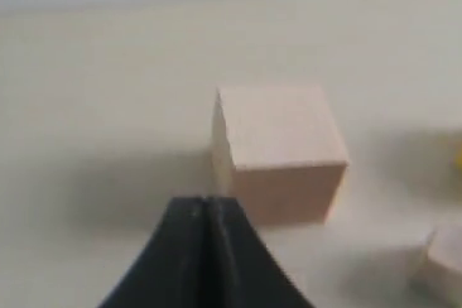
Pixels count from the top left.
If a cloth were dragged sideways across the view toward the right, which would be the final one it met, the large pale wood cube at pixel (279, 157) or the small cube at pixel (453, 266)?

the small cube

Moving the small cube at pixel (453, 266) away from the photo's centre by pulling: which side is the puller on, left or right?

right

